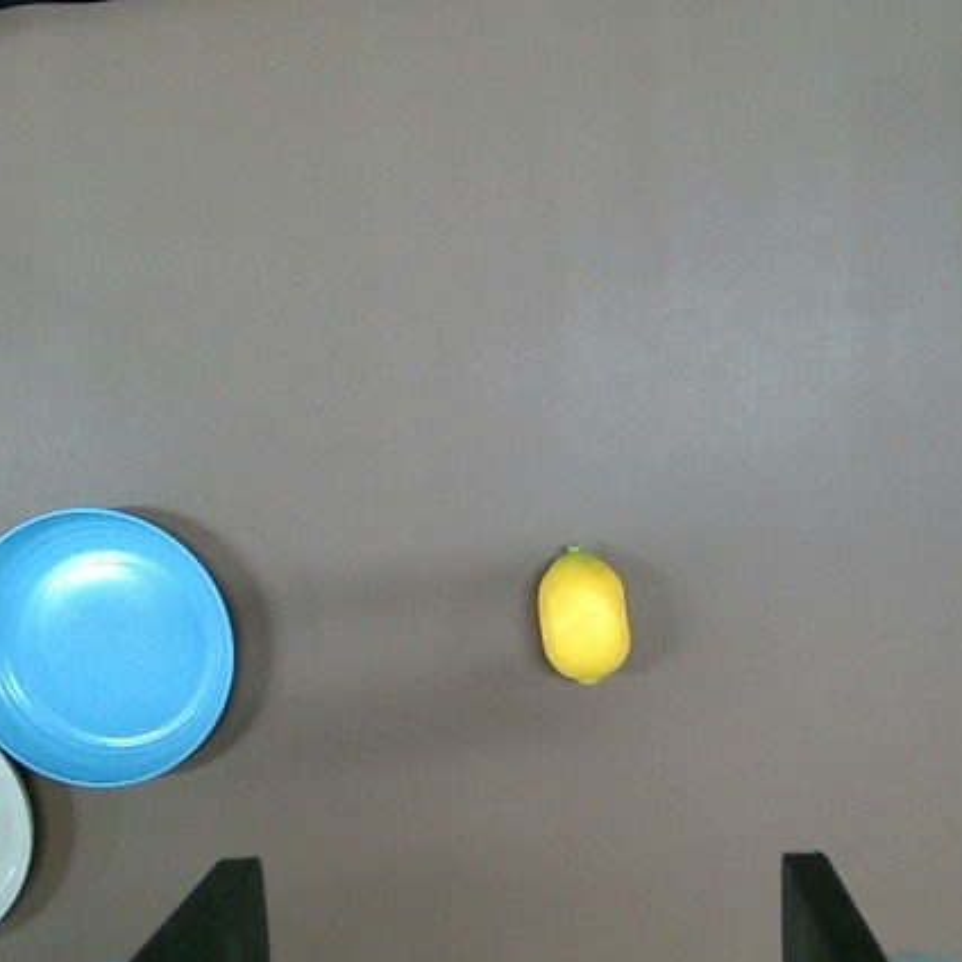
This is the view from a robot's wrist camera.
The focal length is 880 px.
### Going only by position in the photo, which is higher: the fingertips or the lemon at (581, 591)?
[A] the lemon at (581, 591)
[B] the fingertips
[A]

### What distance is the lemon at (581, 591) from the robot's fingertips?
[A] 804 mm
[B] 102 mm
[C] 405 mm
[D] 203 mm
[C]

